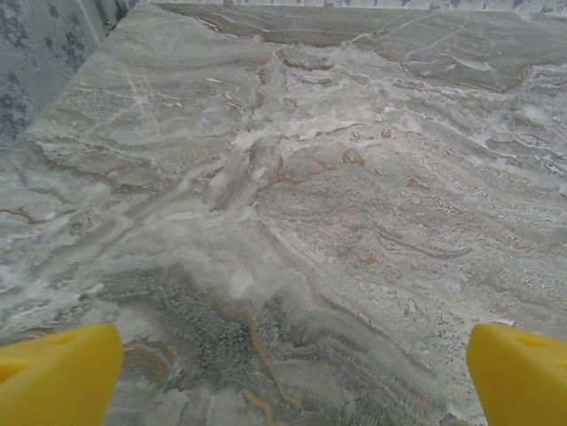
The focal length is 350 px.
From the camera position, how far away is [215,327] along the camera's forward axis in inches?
6.35

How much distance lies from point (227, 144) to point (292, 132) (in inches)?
1.80

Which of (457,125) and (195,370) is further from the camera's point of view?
(457,125)

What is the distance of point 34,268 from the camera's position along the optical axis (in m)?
0.18

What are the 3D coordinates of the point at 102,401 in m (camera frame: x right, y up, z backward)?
(-0.047, -0.047, -0.086)

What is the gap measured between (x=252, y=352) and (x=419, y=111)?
0.20m

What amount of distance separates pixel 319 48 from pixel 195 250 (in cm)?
22.3

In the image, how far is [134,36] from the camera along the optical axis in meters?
0.34

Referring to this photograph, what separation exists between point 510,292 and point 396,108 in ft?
0.48

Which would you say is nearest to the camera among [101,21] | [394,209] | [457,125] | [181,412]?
[181,412]

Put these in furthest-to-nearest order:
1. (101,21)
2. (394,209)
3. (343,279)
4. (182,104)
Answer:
(101,21) → (182,104) → (394,209) → (343,279)

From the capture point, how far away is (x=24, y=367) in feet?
0.23

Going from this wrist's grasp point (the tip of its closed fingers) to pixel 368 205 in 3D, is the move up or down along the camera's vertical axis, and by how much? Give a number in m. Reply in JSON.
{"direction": "up", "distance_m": 0.040}

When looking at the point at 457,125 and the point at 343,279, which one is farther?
the point at 457,125

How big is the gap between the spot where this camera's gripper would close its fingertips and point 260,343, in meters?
0.07

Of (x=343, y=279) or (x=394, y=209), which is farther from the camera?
(x=394, y=209)

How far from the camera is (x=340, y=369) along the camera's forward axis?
0.15 meters

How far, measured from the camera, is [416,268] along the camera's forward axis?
0.18 meters

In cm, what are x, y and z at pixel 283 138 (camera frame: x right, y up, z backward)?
(-0.3, 5.2, -23.9)

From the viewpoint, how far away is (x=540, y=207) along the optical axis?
0.20 metres

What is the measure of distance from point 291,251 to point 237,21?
272 millimetres

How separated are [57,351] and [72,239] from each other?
0.14 meters

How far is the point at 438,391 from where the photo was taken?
142 mm

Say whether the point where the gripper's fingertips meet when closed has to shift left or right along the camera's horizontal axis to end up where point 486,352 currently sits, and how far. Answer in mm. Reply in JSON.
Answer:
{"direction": "right", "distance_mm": 48}

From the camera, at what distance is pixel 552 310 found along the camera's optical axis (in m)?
0.16

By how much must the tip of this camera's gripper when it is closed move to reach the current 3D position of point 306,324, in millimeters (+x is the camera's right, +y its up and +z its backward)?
(8, -16, -68)

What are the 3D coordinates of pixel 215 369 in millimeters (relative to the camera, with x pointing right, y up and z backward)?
(-31, -68, -150)
